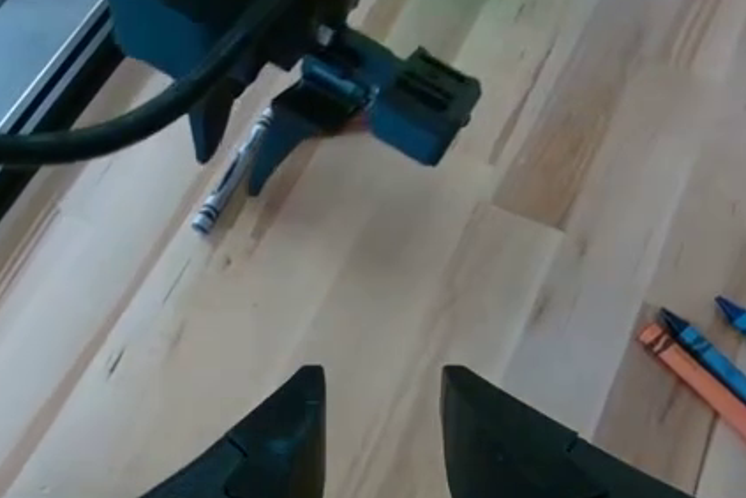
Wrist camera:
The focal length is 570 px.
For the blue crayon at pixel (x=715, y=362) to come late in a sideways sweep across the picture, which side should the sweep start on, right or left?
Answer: Left
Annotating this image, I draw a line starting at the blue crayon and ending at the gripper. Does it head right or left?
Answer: Left
